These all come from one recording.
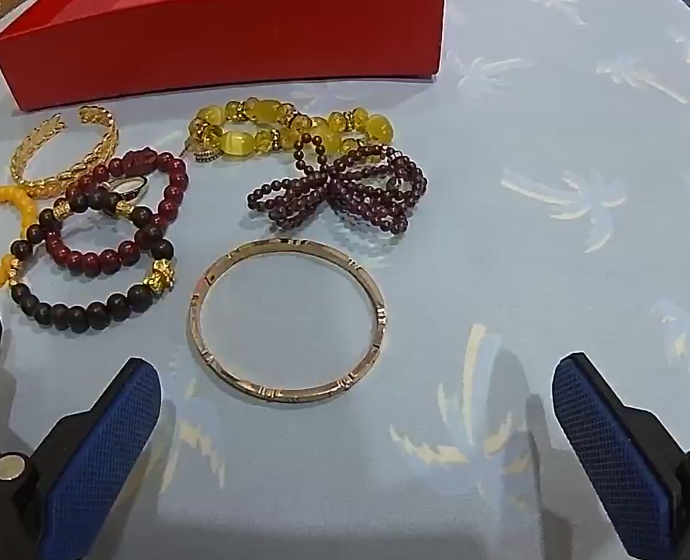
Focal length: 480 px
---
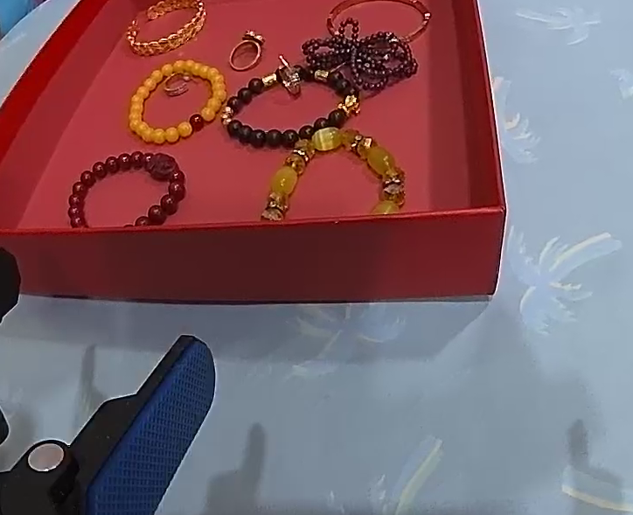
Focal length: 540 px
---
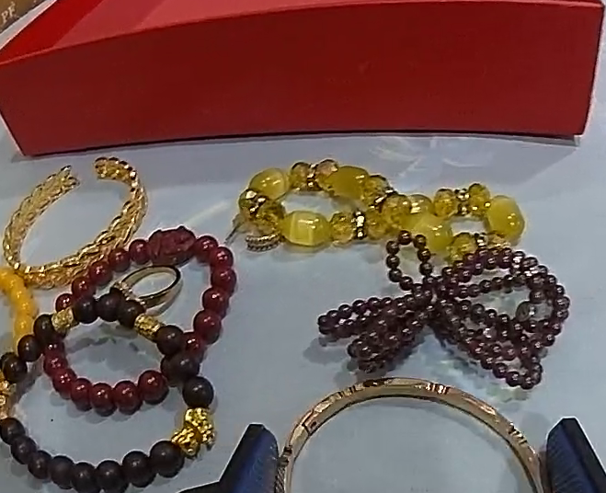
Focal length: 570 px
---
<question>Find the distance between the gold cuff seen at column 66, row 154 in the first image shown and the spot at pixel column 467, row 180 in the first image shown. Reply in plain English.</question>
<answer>Going straight from the gold cuff seen at column 66, row 154 in the first image shown to the spot at pixel column 467, row 180 in the first image shown covers 18.4 centimeters.</answer>
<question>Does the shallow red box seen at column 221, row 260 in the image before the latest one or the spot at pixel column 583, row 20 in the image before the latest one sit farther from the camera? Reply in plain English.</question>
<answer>Comparing the shallow red box seen at column 221, row 260 in the image before the latest one with the spot at pixel column 583, row 20 in the image before the latest one, the object at greater depth is the spot at pixel column 583, row 20 in the image before the latest one.</answer>
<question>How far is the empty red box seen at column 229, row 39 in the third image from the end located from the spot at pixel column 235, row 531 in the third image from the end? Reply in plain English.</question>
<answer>The 3D distance between the empty red box seen at column 229, row 39 in the third image from the end and the spot at pixel column 235, row 531 in the third image from the end comes to 19.4 centimeters.</answer>
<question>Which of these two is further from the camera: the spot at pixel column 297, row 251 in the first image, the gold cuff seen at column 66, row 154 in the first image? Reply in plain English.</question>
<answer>Between the spot at pixel column 297, row 251 in the first image and the gold cuff seen at column 66, row 154 in the first image, the greater distance from the camera belongs to the gold cuff seen at column 66, row 154 in the first image.</answer>
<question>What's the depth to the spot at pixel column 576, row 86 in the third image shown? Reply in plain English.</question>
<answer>The distance between the lens and the spot at pixel column 576, row 86 in the third image shown is 16.3 centimeters.</answer>
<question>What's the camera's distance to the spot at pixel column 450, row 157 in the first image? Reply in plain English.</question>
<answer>The spot at pixel column 450, row 157 in the first image sits 18.4 centimeters from the camera.</answer>
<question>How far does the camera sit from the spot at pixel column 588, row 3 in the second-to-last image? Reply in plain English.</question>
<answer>As far as I can tell, the spot at pixel column 588, row 3 in the second-to-last image is 27.1 centimeters from the camera.</answer>
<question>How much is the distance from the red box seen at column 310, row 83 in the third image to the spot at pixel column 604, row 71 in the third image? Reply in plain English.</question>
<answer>A string stretched from the red box seen at column 310, row 83 in the third image to the spot at pixel column 604, row 71 in the third image would measure 12.6 centimeters.</answer>
